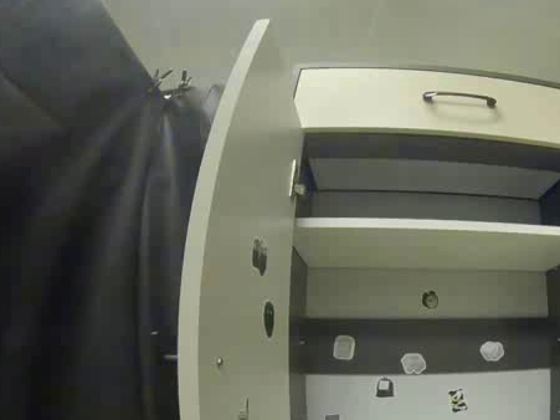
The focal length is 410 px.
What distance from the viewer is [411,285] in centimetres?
68.0

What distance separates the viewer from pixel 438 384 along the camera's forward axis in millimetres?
599

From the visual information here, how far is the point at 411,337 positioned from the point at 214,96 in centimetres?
82.9

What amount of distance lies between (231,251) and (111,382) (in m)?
0.583

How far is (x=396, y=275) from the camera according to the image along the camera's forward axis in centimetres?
69.3

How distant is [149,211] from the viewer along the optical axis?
911mm

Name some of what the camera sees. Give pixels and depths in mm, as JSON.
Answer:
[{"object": "shoe cabinet", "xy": [445, 308], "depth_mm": 650}]

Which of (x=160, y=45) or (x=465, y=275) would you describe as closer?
(x=465, y=275)

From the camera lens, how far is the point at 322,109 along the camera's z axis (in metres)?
0.584

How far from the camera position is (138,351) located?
76.3 centimetres

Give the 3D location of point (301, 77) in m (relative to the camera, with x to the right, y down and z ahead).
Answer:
(0.017, -0.246, 0.623)

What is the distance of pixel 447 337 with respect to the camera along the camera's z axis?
63.0cm

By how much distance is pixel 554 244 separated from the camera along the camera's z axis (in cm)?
47.9

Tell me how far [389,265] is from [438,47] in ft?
5.583

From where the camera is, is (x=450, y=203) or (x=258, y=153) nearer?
(x=258, y=153)

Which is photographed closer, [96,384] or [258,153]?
[258,153]

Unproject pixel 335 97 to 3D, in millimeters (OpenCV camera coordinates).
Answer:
(72, -197, 590)

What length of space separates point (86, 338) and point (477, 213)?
80.3 centimetres
